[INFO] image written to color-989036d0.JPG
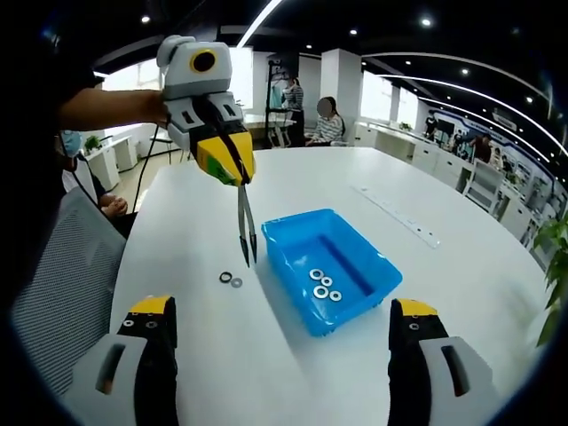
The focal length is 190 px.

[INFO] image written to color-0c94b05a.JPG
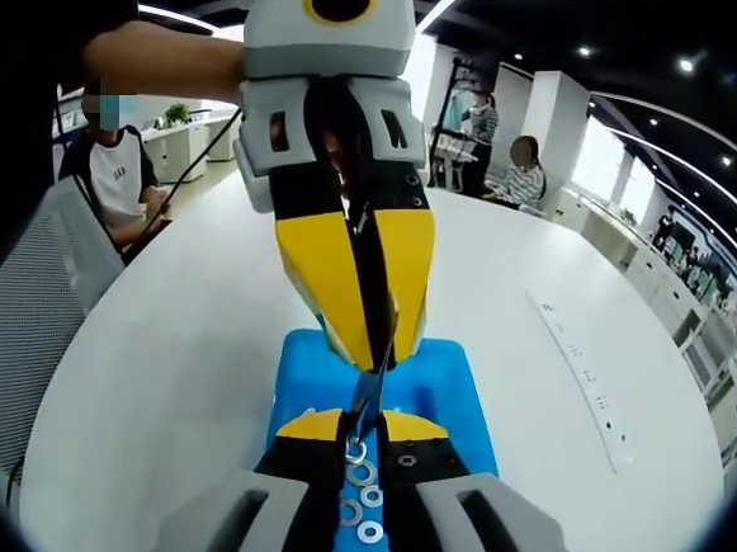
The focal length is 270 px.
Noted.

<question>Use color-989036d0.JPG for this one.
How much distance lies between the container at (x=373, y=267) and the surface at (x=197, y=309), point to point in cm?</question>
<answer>23.3 cm</answer>
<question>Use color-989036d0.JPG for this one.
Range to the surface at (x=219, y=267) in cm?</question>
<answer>25.7 cm</answer>
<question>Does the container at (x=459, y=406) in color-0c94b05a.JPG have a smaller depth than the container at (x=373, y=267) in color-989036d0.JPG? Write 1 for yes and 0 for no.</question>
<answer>1</answer>
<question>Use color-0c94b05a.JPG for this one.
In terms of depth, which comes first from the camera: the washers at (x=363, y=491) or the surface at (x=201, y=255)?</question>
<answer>the washers at (x=363, y=491)</answer>
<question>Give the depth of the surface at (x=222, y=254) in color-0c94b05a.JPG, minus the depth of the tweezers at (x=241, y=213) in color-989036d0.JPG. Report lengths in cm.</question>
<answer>15.4 cm</answer>
